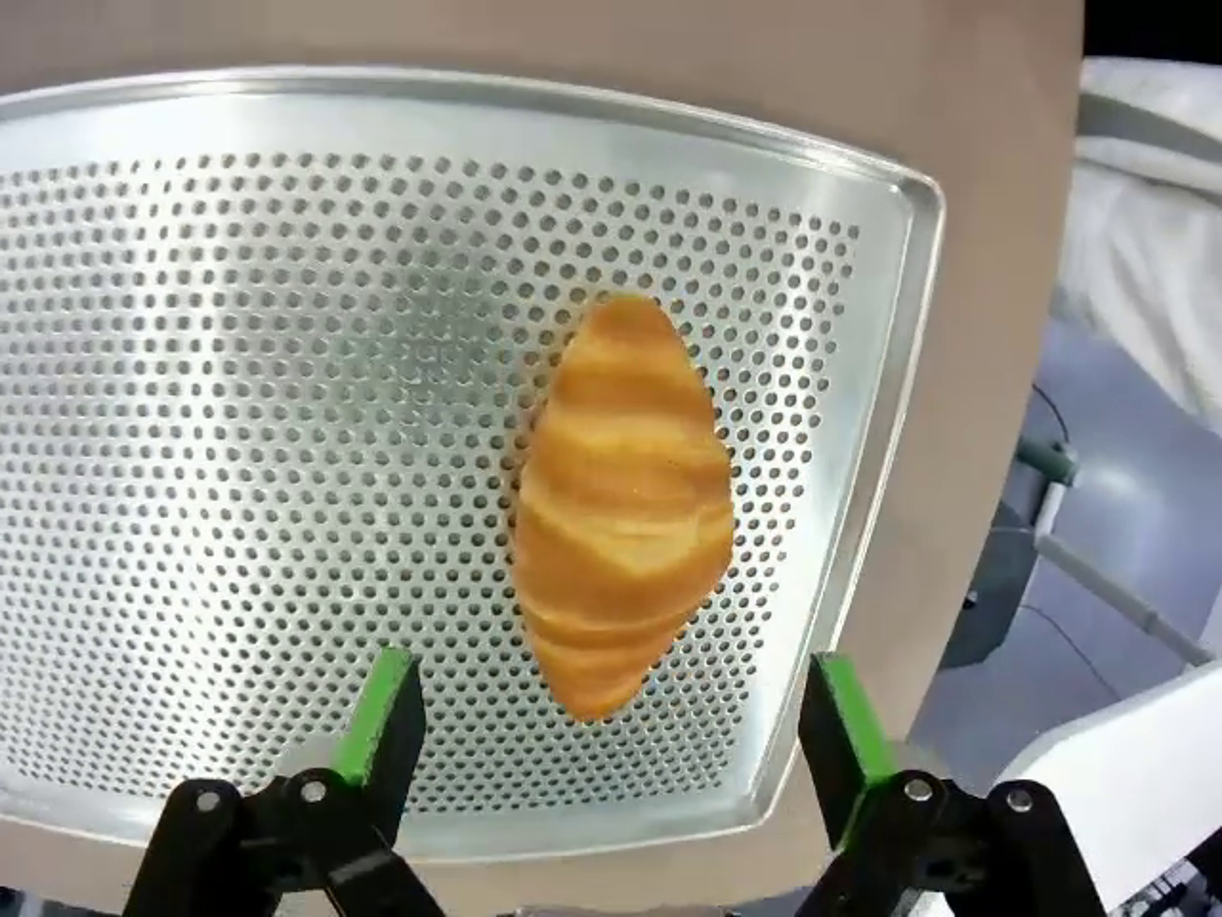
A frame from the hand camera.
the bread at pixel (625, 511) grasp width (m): 0.06
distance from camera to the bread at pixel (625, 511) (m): 0.19
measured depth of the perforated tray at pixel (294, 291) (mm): 186
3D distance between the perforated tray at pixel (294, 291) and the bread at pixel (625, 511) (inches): 5
